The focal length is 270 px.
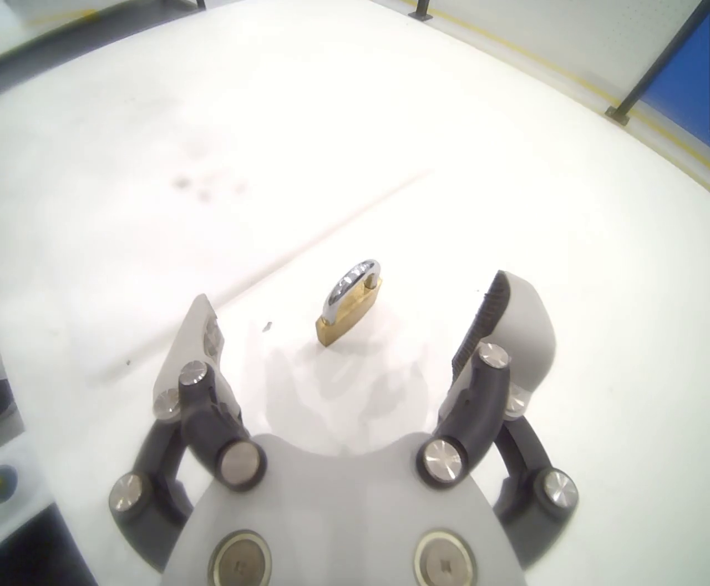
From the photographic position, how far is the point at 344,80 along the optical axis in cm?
30.0

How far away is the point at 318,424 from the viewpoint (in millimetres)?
147

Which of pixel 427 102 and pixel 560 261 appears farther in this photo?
pixel 427 102

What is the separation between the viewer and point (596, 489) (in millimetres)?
138

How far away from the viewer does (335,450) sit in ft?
0.46

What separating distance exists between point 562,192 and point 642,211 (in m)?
0.08

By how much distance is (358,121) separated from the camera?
26.8 cm

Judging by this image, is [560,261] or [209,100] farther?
[209,100]

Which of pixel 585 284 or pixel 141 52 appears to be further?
pixel 141 52

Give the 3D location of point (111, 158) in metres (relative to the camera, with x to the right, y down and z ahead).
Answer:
(-0.218, -0.112, 0.229)

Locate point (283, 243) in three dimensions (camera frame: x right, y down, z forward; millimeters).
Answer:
(-50, -28, 198)

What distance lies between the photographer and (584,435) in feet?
0.50

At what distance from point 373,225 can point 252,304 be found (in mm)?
108

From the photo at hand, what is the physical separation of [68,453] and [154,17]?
130.8cm

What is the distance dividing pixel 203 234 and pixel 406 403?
184mm

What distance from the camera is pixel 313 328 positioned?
0.562 ft

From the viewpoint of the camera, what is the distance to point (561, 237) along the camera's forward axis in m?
0.21
